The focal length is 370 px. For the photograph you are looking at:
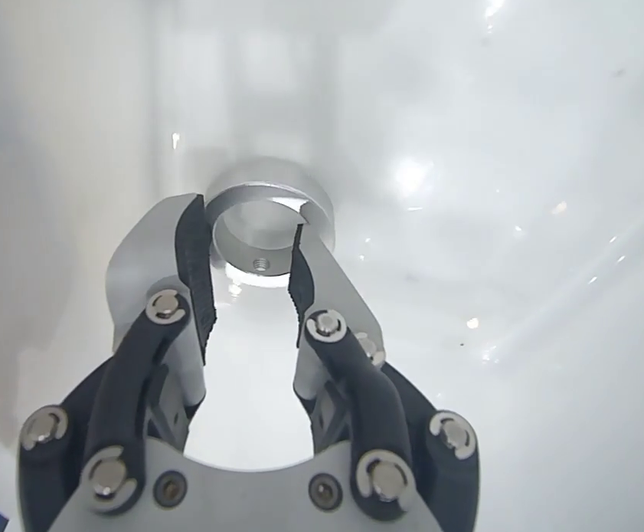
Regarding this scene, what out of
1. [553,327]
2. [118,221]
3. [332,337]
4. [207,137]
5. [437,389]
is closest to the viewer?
[332,337]

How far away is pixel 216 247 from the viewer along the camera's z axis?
5.27 inches

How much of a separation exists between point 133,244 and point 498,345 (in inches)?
7.19

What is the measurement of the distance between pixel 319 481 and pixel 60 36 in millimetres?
131

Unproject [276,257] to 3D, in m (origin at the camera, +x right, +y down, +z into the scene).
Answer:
(-0.018, -0.003, 0.142)

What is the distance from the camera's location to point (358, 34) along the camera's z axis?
0.314ft

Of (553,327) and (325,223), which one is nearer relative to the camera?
(325,223)

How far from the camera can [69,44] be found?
91 mm

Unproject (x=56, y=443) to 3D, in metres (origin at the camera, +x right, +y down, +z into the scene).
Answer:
(-0.050, 0.034, 0.062)

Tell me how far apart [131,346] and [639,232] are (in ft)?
0.586

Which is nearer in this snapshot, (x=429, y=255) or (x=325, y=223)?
(x=325, y=223)

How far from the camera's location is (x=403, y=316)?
0.598ft

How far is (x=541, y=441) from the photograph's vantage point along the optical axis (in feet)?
0.599

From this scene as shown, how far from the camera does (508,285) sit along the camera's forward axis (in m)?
0.170

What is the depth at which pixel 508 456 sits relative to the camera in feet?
0.614

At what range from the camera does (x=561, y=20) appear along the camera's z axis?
9.7 centimetres

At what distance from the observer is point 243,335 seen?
19.1 centimetres

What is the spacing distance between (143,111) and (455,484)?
127mm

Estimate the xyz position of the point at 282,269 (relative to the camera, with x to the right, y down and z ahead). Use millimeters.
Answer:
(-15, 1, 140)

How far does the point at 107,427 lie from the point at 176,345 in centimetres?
2.2

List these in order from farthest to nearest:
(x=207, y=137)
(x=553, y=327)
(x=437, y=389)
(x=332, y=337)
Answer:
1. (x=437, y=389)
2. (x=553, y=327)
3. (x=207, y=137)
4. (x=332, y=337)

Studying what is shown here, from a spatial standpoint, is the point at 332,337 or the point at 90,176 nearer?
the point at 332,337

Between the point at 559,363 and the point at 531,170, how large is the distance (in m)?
0.121
